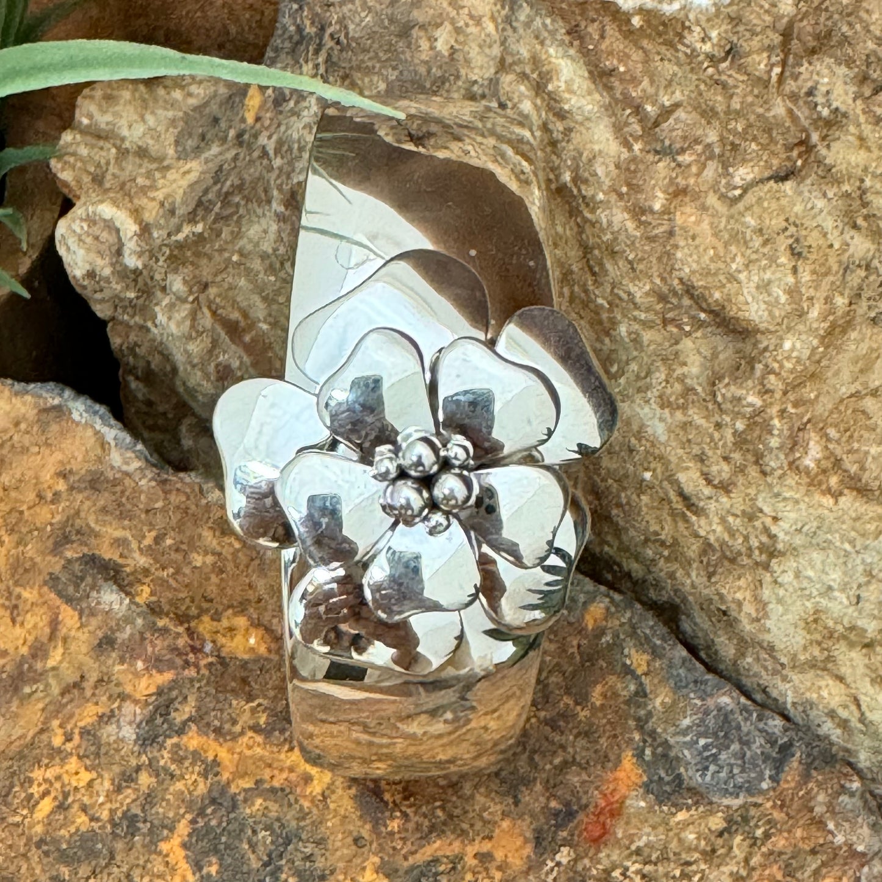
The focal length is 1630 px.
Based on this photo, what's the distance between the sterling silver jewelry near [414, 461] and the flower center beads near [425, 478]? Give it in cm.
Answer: 0.2 cm
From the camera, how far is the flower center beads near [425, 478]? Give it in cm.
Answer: 15.4 cm
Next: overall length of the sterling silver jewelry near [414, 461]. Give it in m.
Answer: 0.061 m
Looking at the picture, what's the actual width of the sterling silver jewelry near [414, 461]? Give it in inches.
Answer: 1.4 in
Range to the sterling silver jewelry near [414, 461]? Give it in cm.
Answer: 15.3 cm
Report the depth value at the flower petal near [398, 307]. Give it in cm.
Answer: 16.0 cm
